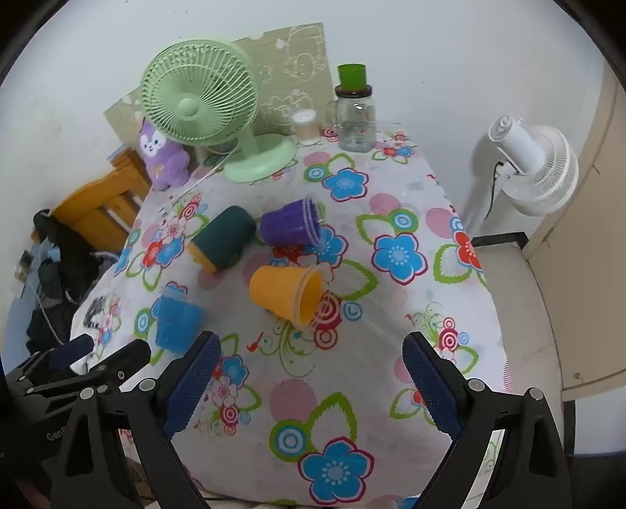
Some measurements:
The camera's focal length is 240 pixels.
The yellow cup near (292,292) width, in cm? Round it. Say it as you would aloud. Six centimetres
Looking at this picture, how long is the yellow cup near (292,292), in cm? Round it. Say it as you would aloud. Nine centimetres
